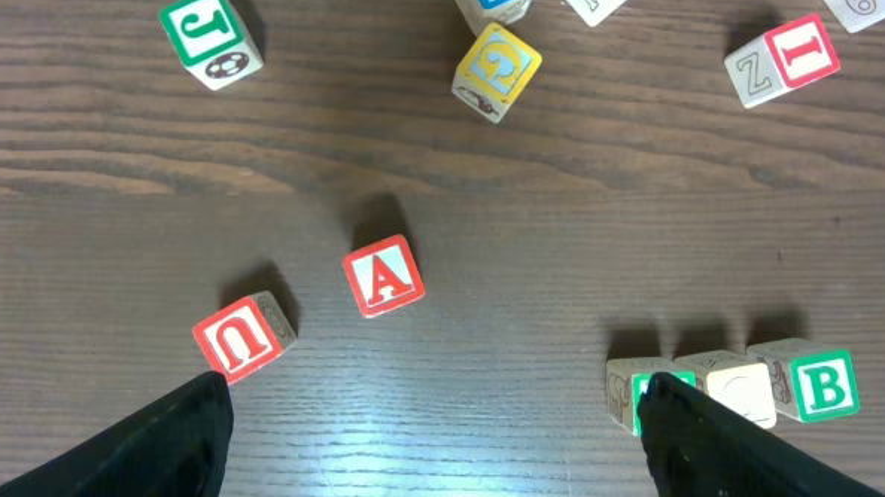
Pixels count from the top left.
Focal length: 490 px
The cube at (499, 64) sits 17 centimetres from the gripper's fingertips.
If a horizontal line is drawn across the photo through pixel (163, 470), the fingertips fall above it.
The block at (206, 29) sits 20 centimetres from the gripper's fingertips.
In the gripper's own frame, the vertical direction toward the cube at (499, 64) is up.
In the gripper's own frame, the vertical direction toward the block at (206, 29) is up.
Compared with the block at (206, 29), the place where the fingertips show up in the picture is lower.
